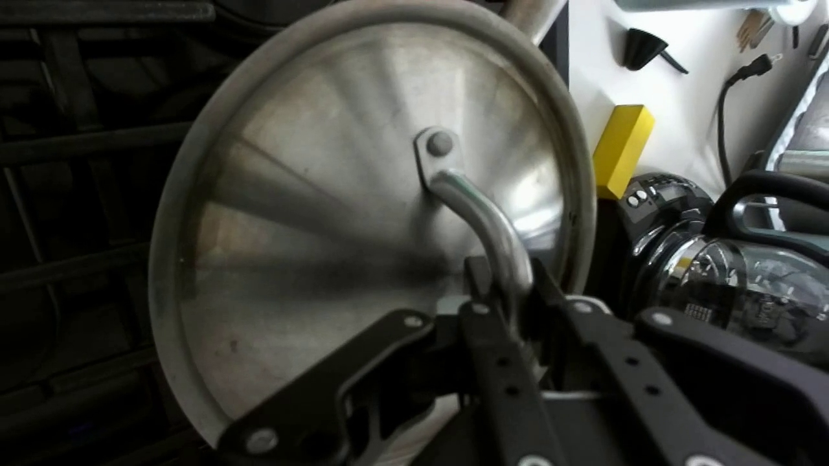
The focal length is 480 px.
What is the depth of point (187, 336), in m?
0.157
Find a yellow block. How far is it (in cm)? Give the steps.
Pixel: (625, 134)
Endpoints: (599, 141), (638, 158)
Apparent size = √((638 - 599)² + (158 - 141)²) = 43 px
Actual size ≈ 3.7 cm
Depth = focal length × actual size / apparent size = 480 × 3.7 / 43 = 41.3 cm
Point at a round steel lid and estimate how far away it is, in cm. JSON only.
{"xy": [306, 238], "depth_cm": 16.0}
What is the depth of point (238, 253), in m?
0.156
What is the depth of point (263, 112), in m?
0.149
